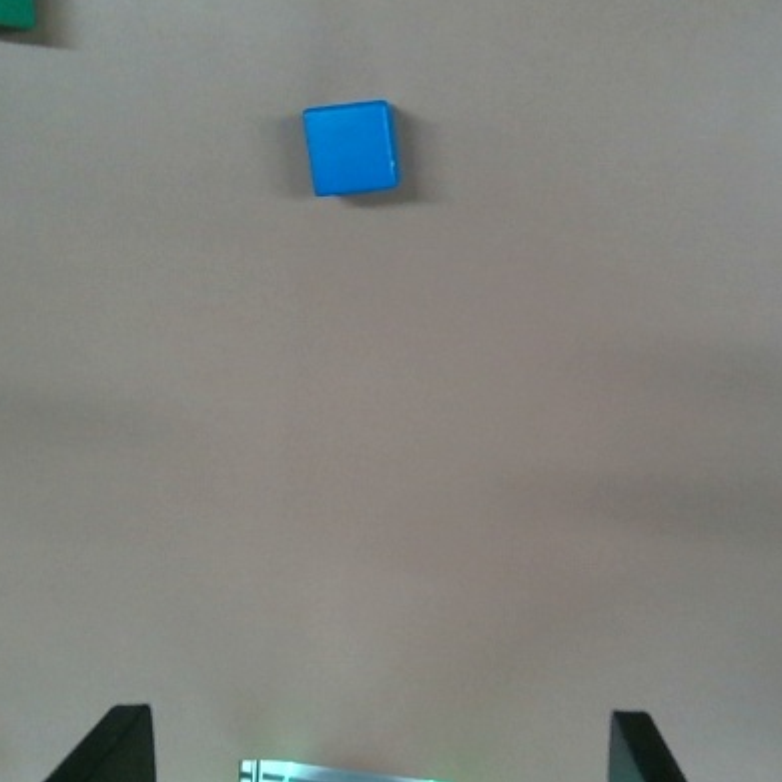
Q: Based on the wrist camera, what up or down move of the end effector aligns it with the blue cube at pixel (349, 137), in inches? A rough figure will do.
A: up: 8 inches
Q: Checking: how far is the blue cube at pixel (349, 137) from my camera right now, in inches? A rough figure will do.
A: 18 inches
Q: Relative to my gripper, is the blue cube at pixel (349, 137) on the left or the right?
A: left
